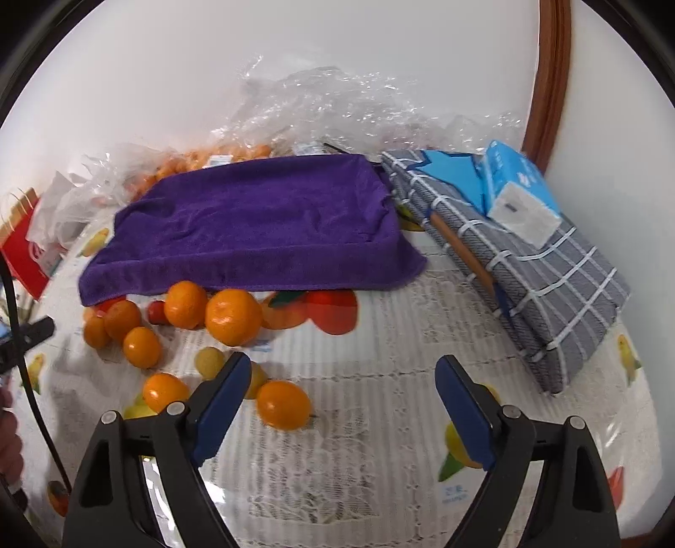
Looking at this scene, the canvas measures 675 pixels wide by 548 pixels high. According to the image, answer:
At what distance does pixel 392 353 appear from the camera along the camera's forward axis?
18.4 centimetres

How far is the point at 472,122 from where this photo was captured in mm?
394

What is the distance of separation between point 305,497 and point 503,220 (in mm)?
315

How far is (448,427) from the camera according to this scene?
0.146m

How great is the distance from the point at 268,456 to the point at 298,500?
0.115ft

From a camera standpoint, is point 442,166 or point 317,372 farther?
point 442,166

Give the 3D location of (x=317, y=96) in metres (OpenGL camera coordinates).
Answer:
(-0.045, 0.335, -0.365)

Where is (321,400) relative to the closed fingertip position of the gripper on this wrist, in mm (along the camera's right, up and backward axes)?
(-15, -39, -32)

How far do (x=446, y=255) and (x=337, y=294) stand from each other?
0.122 m

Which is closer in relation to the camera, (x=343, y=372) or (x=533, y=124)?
(x=343, y=372)

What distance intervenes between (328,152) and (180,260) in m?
0.271

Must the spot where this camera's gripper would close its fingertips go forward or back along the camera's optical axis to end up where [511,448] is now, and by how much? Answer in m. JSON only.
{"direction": "back", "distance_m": 0.080}

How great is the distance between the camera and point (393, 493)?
0.382ft

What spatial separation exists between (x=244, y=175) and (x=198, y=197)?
0.079 m

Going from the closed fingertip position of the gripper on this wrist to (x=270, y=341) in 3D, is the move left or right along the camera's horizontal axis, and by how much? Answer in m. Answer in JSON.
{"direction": "left", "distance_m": 0.056}

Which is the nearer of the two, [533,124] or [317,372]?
[317,372]

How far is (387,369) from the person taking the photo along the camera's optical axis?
177mm

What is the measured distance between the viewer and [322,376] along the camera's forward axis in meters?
0.173

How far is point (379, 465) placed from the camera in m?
0.131

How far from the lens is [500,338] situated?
0.189 meters

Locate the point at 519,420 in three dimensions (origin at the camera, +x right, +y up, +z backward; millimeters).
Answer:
(55, -41, -59)

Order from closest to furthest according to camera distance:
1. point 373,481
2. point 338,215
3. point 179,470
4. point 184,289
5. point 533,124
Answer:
point 179,470
point 373,481
point 184,289
point 338,215
point 533,124

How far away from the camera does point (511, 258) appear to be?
18.5cm

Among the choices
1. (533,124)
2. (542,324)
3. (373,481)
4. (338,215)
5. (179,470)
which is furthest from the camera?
(533,124)

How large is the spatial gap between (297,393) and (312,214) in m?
0.202

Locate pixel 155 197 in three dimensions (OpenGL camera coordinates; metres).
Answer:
(-0.282, 0.135, -0.298)

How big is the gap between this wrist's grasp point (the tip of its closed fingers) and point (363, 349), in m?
0.060
